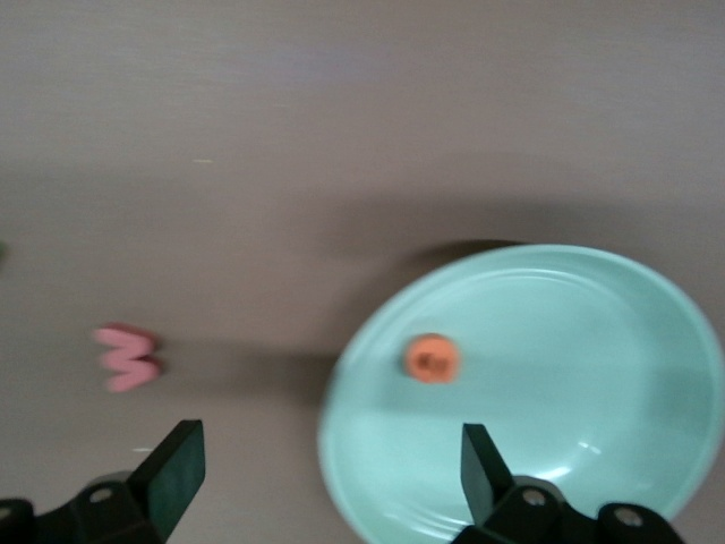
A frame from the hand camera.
To aim at the green plate located at x=612, y=455, where should the TCP go, across and up or down?
[A] right 150 millimeters, then down 51 millimeters
[B] left 150 millimeters, then down 51 millimeters
[C] left 150 millimeters, then up 51 millimeters
[D] right 150 millimeters, then up 51 millimeters
A

